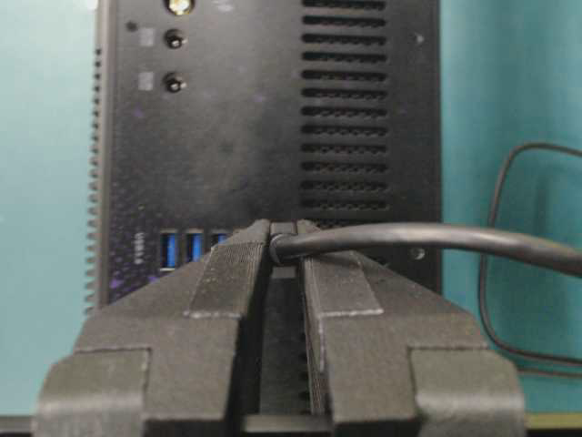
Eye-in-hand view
The distance between the lens and the blue ports at (173, 249) is 19 centimeters.
Point (365, 133) appears at a camera distance of 20 centimeters.
A string stretched from point (265, 365) to the blue ports at (173, 249) would measure 5 centimeters.
The z-distance from the camera to point (265, 365) is 19 centimeters.
Looking through the camera, point (149, 188) is about 19 centimeters away.
Relative to the camera, point (25, 104) is deeper than point (237, 208) by 17 centimeters.
Judging by eye, point (378, 392) is 8 centimeters from the camera.
The depth at point (305, 394) is 19 centimeters.
